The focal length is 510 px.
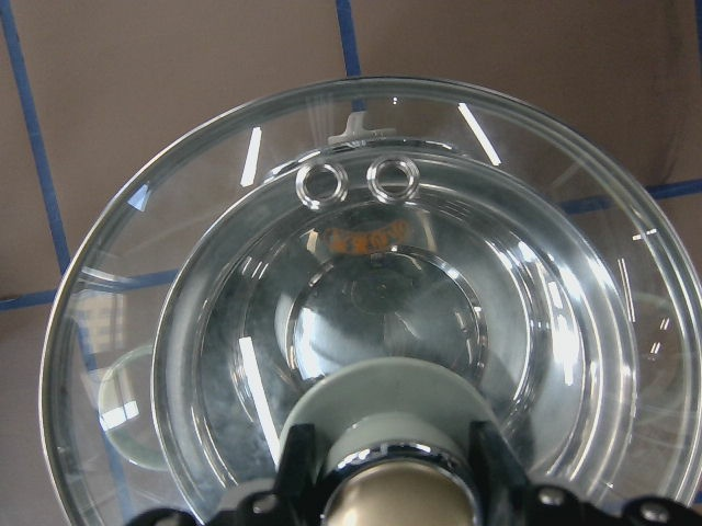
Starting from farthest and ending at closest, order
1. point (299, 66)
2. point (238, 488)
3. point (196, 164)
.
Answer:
1. point (299, 66)
2. point (196, 164)
3. point (238, 488)

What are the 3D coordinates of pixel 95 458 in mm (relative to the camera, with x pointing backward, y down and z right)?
(-205, 81, -106)

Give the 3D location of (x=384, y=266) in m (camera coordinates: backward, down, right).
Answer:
(-0.237, 0.003, 0.012)

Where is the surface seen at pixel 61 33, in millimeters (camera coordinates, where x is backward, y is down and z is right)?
(-341, -154, -200)

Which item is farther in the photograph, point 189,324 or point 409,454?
point 189,324

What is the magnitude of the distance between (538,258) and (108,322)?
0.628ft

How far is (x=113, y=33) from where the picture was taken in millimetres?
340

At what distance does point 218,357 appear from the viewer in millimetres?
223

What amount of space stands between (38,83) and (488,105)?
31.6 centimetres

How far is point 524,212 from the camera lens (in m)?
0.21

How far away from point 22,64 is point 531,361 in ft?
1.23

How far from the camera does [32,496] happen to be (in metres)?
0.39

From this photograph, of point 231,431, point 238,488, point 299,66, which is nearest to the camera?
point 238,488

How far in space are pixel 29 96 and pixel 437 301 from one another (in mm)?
315

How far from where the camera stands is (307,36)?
0.34 meters

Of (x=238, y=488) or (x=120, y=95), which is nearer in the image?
(x=238, y=488)

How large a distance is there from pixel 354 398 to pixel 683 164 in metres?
0.31

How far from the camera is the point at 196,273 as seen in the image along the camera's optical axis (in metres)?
0.21

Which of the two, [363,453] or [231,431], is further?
[231,431]

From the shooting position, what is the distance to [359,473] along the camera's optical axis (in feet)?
0.42

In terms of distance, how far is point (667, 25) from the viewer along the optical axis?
32.9 centimetres

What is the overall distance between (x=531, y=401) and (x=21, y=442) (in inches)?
14.89

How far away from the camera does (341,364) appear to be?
0.771 feet
